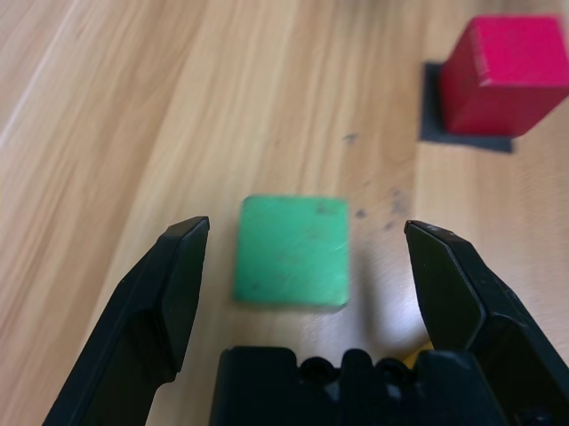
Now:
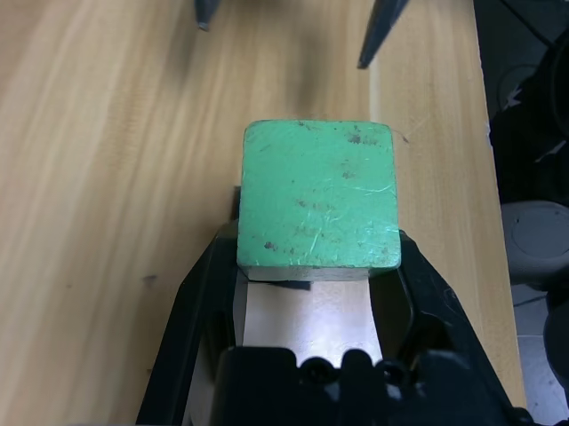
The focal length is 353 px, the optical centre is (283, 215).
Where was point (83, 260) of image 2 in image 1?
[289, 120]
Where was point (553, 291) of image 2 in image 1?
out of view
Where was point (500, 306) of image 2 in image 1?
out of view
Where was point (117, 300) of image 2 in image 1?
[323, 153]
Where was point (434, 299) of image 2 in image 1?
on the gripper
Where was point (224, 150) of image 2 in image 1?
[407, 31]
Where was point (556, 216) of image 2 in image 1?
out of view
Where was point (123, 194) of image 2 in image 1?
[318, 69]
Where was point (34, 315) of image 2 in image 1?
[253, 161]
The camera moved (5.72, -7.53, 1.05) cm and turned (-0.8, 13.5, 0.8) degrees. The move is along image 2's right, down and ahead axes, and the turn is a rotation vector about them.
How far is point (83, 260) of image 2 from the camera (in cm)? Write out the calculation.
In image 1: (289, 120)
Lens distortion: small
Corrected for the turn = (289, 120) rotated by (0.8, -13.5, -0.8) degrees = (203, 113)
Disparity in y = 113 - 260 = -147 px
Pixels from centre = 113 - 215 = -102 px
Depth = (focal length * move down - pixels from centre * move ahead) / disparity = (353 * (-7.53) - (-102) * 1.05) / (-147) = (-2658.09 - (-107.1)) / (-147) = -2550.99 / (-147) = 17.4 cm
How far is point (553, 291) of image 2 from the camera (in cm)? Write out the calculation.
In image 1: out of view, so can't triangulate
Estimated depth: about 38.0 cm
